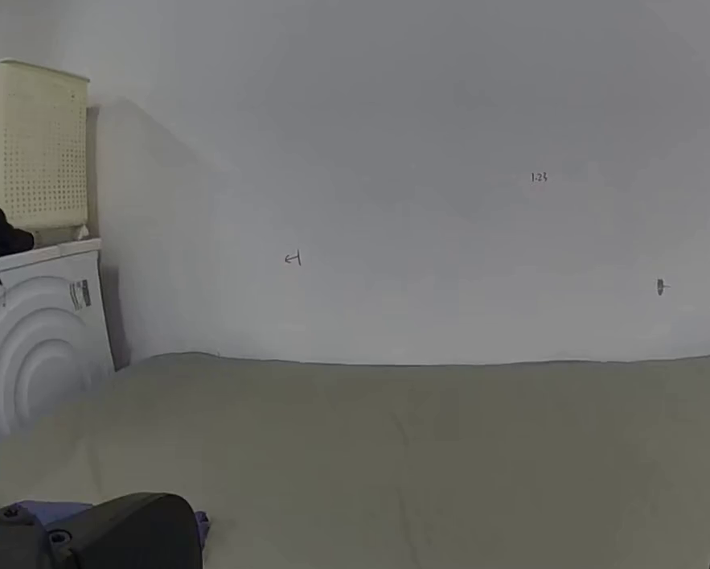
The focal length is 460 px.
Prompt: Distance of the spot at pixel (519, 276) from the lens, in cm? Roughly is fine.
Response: About 109 centimetres.

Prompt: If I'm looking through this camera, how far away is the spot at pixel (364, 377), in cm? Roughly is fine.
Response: About 106 centimetres.

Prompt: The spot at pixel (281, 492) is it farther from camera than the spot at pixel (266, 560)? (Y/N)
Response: Y.

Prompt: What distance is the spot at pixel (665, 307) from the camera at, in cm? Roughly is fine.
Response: About 100 centimetres.

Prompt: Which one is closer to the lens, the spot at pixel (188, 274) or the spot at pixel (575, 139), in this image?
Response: The spot at pixel (575, 139).

